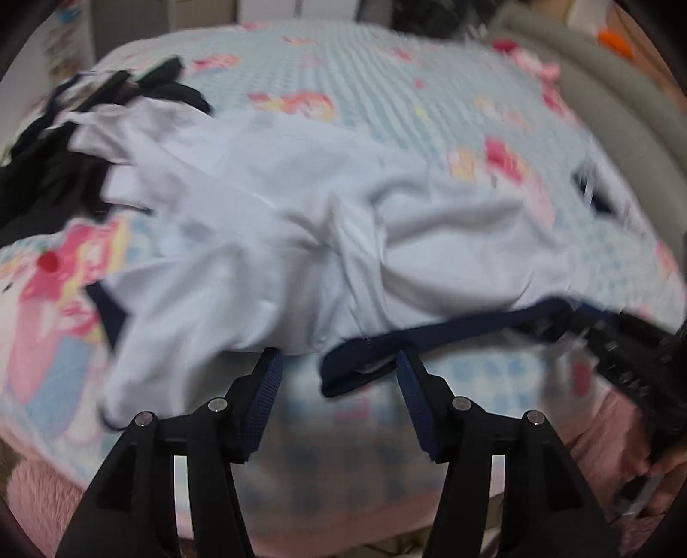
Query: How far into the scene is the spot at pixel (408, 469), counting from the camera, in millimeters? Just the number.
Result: 126
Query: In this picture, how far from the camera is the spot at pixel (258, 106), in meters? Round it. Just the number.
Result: 0.27
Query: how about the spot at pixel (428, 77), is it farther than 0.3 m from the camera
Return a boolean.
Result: true
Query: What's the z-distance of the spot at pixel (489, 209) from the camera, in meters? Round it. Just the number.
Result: 0.16
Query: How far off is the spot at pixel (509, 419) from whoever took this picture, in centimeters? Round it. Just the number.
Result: 6
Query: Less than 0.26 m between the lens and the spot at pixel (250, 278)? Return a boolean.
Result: true
